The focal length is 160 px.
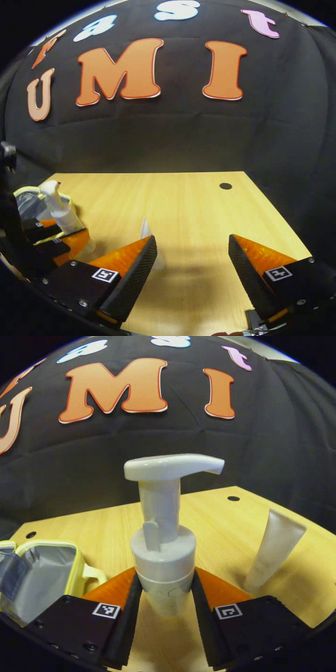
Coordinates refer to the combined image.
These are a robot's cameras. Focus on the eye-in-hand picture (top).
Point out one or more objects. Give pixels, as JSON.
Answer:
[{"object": "case", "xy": [27, 198]}]

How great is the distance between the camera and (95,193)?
1.958 ft

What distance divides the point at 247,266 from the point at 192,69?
63.0cm

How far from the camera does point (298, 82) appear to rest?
0.387 meters

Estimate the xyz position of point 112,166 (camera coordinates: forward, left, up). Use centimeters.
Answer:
(72.8, 28.0, 0.8)

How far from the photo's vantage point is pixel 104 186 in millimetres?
646

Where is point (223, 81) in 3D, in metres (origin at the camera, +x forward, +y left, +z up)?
(0.476, -0.198, 0.387)

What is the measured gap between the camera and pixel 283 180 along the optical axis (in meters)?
0.630

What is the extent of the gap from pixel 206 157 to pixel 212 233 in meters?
0.417

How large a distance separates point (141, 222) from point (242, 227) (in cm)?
30.2

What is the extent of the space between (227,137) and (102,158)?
1.960ft

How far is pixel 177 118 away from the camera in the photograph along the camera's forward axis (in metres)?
0.581

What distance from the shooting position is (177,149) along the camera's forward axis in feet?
2.185

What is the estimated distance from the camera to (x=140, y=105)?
54.8cm

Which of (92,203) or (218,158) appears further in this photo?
(218,158)

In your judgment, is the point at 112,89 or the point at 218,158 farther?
the point at 218,158

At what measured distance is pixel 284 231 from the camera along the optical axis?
1.040ft

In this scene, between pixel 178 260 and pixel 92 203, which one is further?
pixel 92 203
